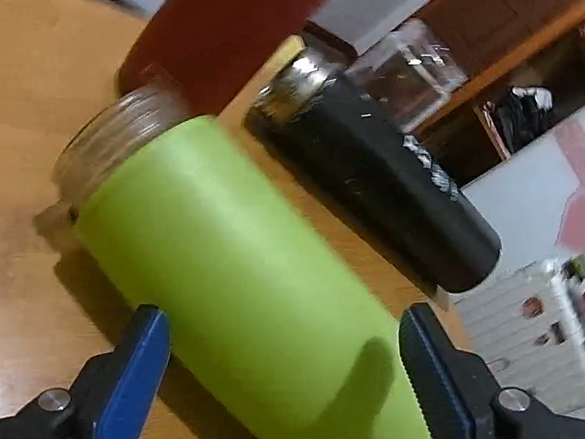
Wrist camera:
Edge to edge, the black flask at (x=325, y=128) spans 0.069 m.
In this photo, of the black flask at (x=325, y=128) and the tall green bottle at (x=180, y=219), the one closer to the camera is the tall green bottle.
